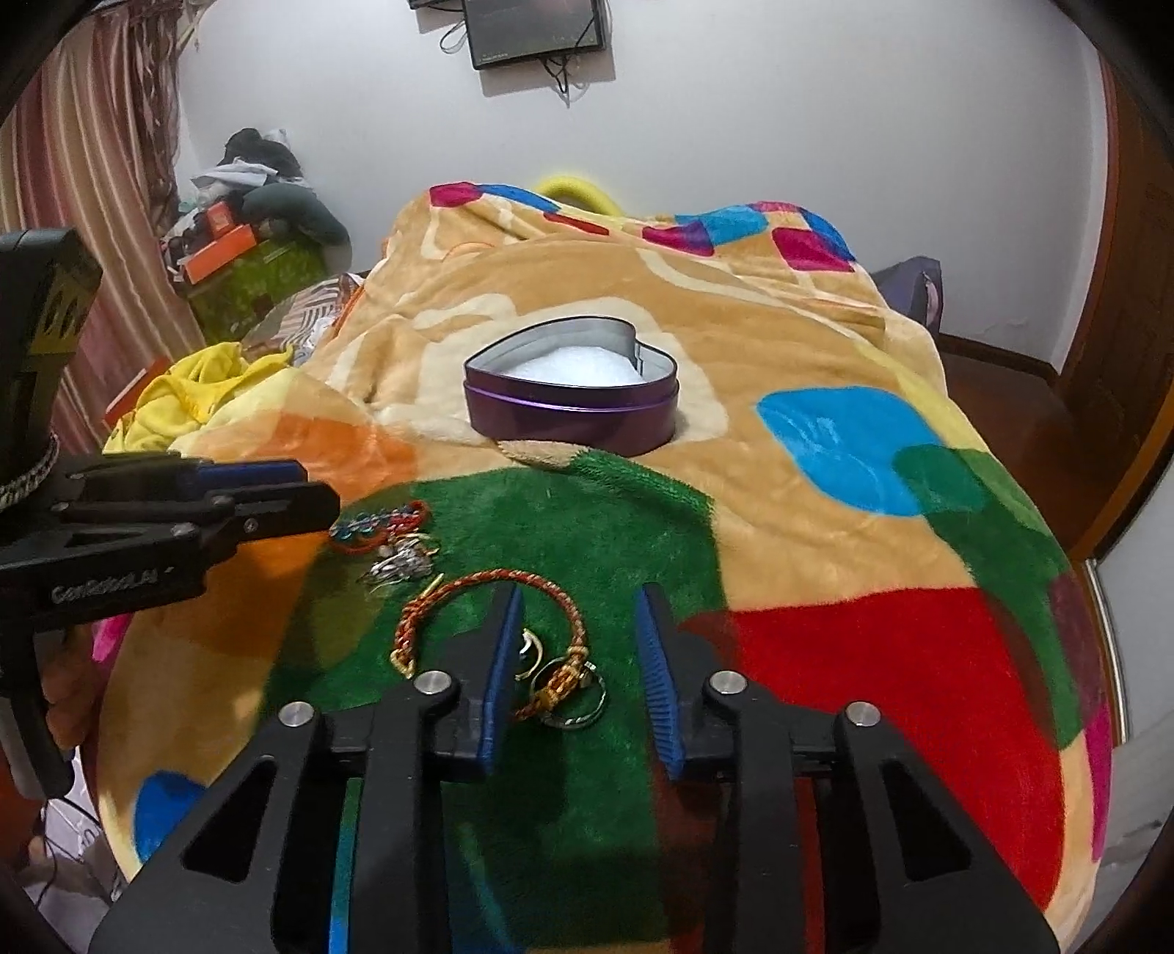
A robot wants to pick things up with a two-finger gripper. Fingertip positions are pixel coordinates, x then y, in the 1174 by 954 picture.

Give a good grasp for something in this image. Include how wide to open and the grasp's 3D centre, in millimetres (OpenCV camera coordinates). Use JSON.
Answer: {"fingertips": [[613, 368], [682, 366]], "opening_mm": 36, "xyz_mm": [39, -60, 223]}

